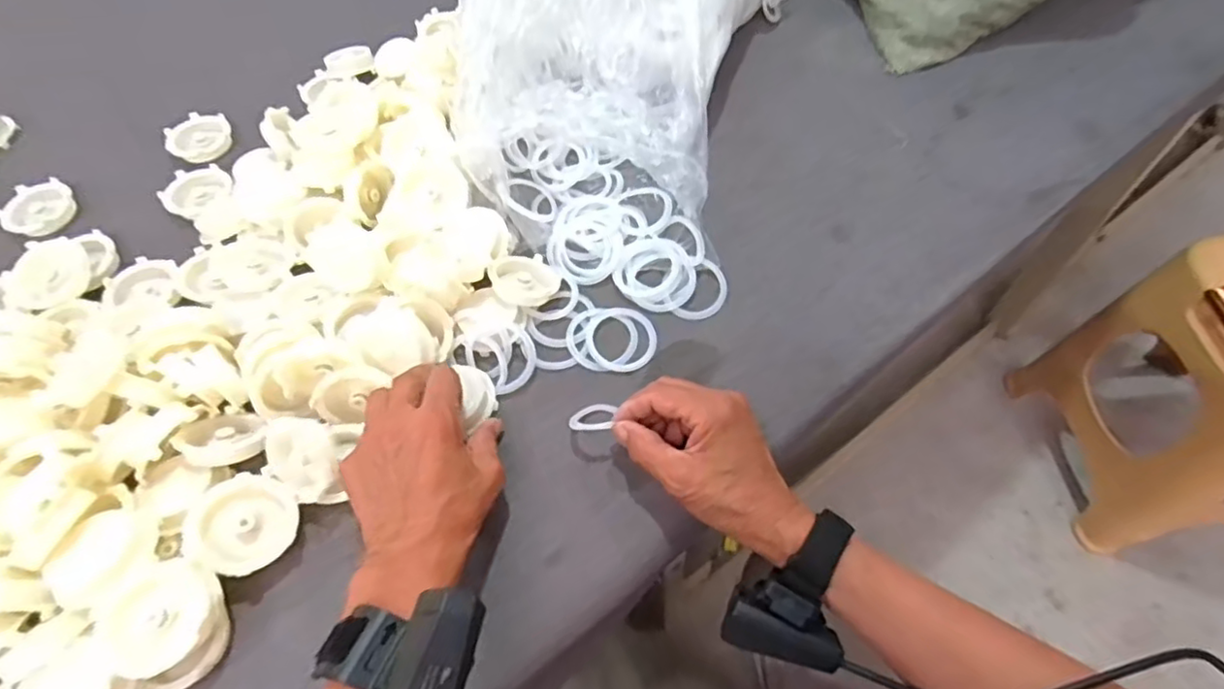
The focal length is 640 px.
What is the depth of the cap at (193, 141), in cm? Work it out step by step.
Edge pixels: (164, 138), (232, 138)
True span ≈ 6.9 cm
Span in the image = 232 − 164 = 68 px
Distance from the camera = focal length × true span / span in the image = 640 × 6.9 / 68 = 64.9 cm
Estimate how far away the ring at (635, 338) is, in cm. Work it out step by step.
Edge pixels: (584, 340), (657, 340)
True span ≈ 5.9 cm
Span in the image = 657 − 584 = 73 px
Distance from the camera = focal length × true span / span in the image = 640 × 5.9 / 73 = 51.7 cm
